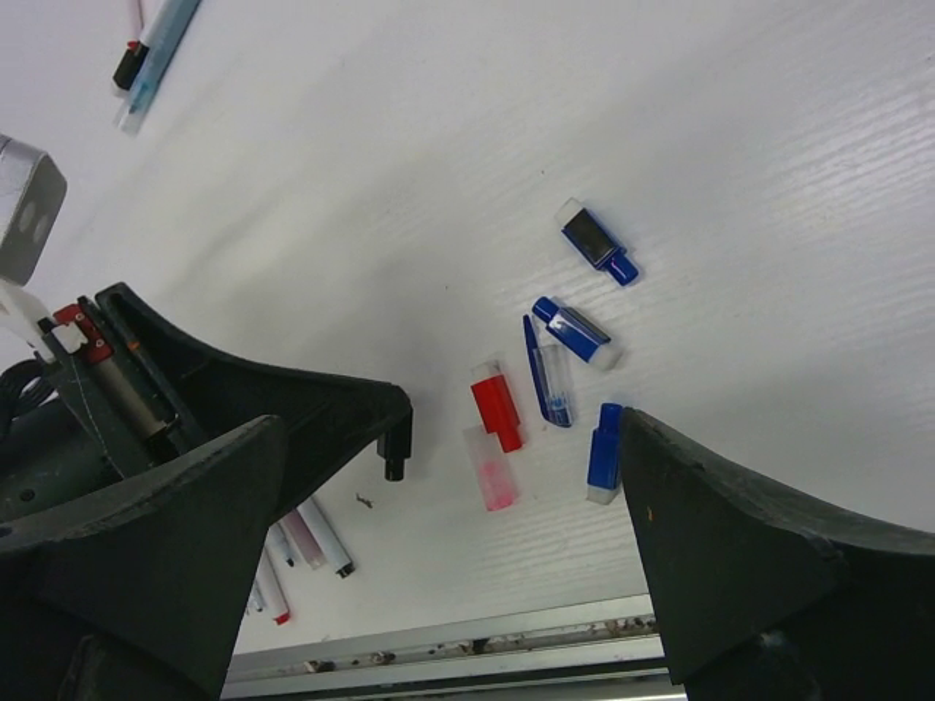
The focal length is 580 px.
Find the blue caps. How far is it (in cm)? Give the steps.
Pixel: (604, 453)
Endpoints: (601, 502), (607, 403)
Size in the image = √((607 − 601)² + (502 − 403)²) = 99 px
Real size ≈ 4.0 cm
Depth = focal length × real size / size in the image = 580 × 4.0 / 99 = 23.4 cm
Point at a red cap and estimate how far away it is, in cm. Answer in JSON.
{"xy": [494, 406], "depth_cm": 25.3}
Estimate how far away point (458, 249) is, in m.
0.269
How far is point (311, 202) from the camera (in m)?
0.311
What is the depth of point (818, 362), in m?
0.200
